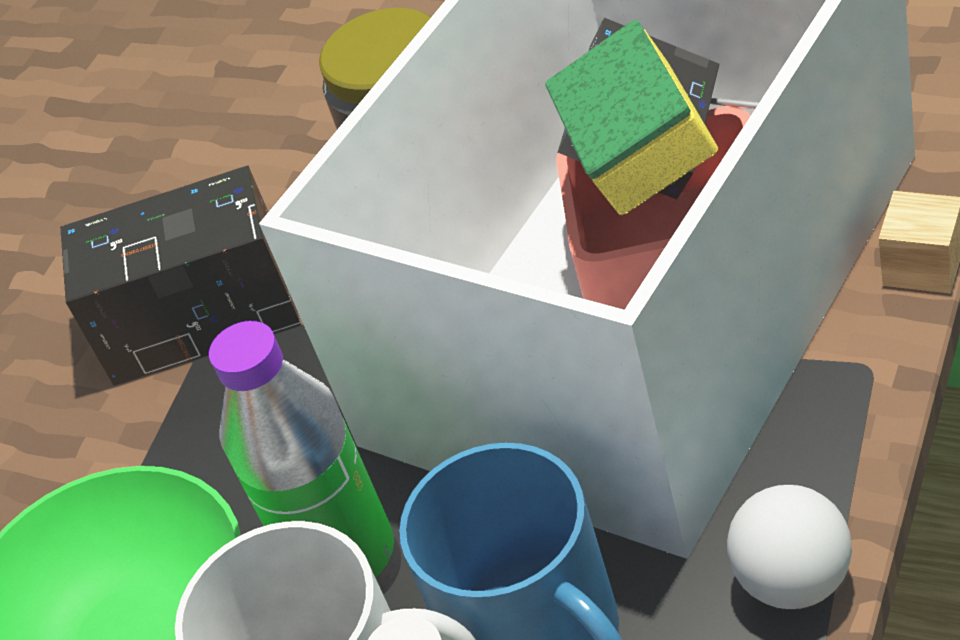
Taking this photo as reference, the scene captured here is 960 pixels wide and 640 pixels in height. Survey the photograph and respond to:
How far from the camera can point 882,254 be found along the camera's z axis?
3.004 feet

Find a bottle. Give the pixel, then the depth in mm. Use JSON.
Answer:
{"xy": [296, 447], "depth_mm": 779}

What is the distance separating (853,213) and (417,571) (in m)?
0.329

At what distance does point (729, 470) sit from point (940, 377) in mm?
125

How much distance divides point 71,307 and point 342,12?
35.6cm

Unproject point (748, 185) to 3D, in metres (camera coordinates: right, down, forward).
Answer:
(0.123, -0.062, 0.792)

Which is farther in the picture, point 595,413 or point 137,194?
point 137,194

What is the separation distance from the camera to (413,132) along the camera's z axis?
2.950ft

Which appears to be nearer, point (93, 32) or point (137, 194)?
point (137, 194)

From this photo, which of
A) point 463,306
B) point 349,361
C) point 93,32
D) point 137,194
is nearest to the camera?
point 463,306

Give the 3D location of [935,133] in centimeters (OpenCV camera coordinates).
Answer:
(26.5, -10.8, 100.4)

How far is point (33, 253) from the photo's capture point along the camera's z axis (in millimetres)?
1115

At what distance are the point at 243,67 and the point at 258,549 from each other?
0.512 metres

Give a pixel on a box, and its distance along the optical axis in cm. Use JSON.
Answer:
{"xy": [173, 274], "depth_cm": 96.5}

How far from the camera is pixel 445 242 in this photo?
3.125 ft

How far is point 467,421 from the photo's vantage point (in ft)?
2.803

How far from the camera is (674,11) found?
3.278 ft

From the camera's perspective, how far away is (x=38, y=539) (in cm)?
90.0

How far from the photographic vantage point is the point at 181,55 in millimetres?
1229
